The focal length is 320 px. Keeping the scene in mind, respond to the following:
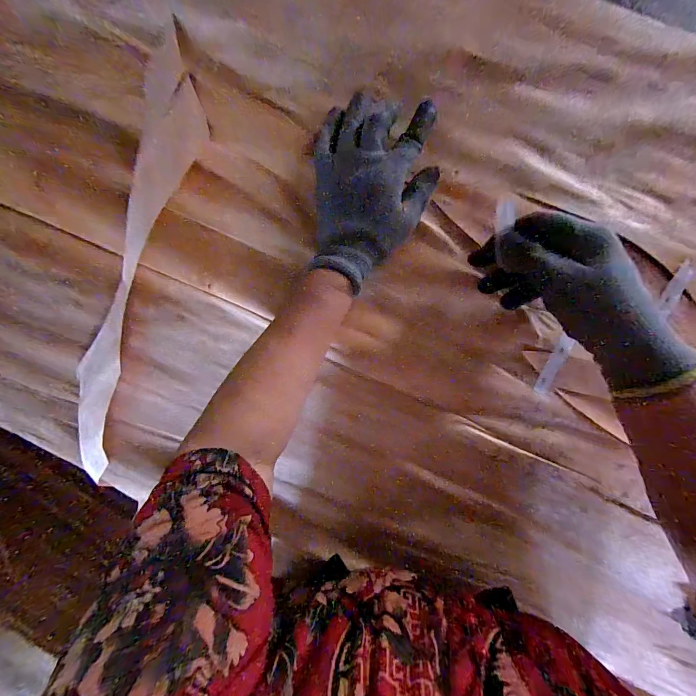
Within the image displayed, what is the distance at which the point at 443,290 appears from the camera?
0.314 m

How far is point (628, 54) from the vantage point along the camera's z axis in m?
0.275

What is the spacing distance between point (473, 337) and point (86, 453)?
47.2 centimetres

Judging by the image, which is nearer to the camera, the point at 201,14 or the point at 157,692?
the point at 157,692

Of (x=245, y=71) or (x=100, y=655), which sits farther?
(x=245, y=71)

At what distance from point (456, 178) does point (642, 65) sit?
17.8 centimetres

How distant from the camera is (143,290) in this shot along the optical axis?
1.162 feet

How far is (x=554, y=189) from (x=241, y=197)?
0.980 ft

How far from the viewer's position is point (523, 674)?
0.196 metres

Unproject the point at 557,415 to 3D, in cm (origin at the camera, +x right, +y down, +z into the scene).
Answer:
(20.2, 6.5, 31.2)

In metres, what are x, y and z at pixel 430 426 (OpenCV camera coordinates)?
(0.086, 0.082, 0.336)

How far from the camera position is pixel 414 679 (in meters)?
0.184

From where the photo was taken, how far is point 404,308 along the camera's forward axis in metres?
0.321

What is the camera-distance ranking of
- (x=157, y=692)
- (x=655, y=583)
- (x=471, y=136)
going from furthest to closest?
(x=655, y=583), (x=471, y=136), (x=157, y=692)

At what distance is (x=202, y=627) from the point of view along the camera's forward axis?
15.5 centimetres

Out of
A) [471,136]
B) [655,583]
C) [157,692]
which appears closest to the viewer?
[157,692]

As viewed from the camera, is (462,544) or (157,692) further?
(462,544)

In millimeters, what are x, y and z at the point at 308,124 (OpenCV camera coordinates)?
(-37, -211, 302)

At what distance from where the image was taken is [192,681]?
138 millimetres

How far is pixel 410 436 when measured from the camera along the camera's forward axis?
342 millimetres

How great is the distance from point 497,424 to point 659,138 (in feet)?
0.954

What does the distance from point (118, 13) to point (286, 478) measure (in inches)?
19.59

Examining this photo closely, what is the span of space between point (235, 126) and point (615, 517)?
1.774ft
